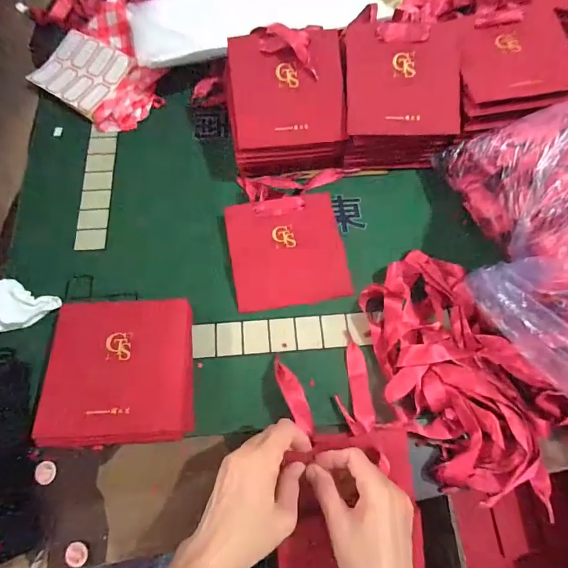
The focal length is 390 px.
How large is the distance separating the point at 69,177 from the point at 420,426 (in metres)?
0.54

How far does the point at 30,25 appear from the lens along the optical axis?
2.178 ft

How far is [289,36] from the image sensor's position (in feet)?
1.57

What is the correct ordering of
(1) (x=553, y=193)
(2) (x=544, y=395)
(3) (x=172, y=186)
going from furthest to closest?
(3) (x=172, y=186), (2) (x=544, y=395), (1) (x=553, y=193)

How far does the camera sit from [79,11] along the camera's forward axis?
0.65 meters

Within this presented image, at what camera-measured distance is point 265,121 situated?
0.48m

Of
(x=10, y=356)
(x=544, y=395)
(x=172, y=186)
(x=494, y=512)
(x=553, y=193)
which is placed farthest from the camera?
(x=494, y=512)

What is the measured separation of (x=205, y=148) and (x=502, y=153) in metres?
0.39

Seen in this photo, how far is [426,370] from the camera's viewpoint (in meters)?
0.41

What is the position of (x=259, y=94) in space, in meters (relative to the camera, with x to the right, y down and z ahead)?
(-0.031, -0.237, 0.483)

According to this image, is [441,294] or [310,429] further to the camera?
[441,294]

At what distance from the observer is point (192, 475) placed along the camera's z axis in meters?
0.39

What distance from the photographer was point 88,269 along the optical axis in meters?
0.47

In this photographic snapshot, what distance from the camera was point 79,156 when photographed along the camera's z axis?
54.2cm

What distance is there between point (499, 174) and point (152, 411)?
467 mm

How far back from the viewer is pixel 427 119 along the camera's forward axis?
0.48 m

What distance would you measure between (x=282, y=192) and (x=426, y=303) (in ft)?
0.76

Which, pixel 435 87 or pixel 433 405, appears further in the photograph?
pixel 435 87

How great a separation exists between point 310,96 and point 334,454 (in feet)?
1.37

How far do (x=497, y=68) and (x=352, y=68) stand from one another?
0.19 m

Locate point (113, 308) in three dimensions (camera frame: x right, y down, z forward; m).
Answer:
(-0.188, 0.027, 0.425)

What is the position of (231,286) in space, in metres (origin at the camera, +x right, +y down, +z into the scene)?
(-0.065, 0.003, 0.478)

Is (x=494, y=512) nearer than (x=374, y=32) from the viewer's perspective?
No
